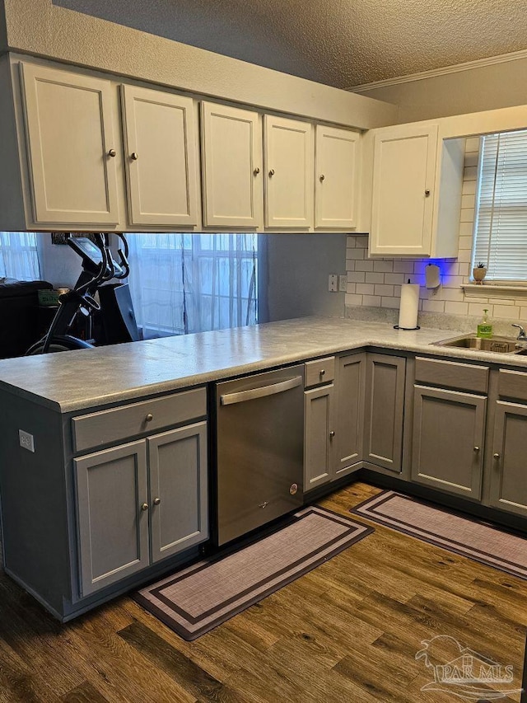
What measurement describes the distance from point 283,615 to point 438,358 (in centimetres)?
147

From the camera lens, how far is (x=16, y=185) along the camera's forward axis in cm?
216

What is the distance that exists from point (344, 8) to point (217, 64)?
61 cm

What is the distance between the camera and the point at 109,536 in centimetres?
214

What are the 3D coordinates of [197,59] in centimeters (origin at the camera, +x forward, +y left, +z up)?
(257, 29, 130)

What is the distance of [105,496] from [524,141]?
279cm

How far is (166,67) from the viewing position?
8.08 feet

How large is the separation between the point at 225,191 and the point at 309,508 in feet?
5.56

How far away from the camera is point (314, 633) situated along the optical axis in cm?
211

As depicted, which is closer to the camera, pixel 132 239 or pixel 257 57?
pixel 257 57

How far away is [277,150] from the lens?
3045mm

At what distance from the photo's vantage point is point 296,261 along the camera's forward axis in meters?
4.22

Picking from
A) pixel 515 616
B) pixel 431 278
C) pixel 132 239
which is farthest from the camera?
pixel 132 239

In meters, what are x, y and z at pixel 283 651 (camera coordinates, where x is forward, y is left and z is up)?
(2.02, -0.07, -1.05)

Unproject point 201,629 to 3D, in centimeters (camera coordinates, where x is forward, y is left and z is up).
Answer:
(212, 23, -102)

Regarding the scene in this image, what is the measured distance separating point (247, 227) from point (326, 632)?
189cm

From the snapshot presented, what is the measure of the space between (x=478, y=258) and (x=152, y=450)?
7.31 ft

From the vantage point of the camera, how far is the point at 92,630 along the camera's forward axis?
2113 mm

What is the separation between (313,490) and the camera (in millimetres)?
3131

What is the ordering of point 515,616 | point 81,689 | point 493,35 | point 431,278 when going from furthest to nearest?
point 431,278
point 493,35
point 515,616
point 81,689

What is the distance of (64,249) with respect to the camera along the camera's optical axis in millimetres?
7402

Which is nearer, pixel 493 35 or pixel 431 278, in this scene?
pixel 493 35

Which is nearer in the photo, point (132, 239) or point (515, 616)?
point (515, 616)
